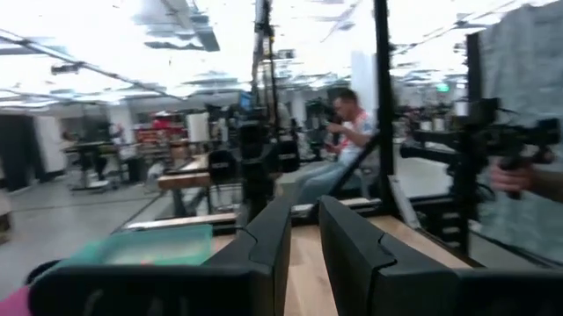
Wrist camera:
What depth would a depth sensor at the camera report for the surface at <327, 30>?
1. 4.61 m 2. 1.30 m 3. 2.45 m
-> 1
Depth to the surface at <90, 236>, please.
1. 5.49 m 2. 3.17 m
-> 2
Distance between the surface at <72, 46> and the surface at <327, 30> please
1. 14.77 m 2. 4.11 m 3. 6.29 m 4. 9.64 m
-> 2
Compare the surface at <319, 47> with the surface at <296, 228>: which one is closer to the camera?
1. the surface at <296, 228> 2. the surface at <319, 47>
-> 1
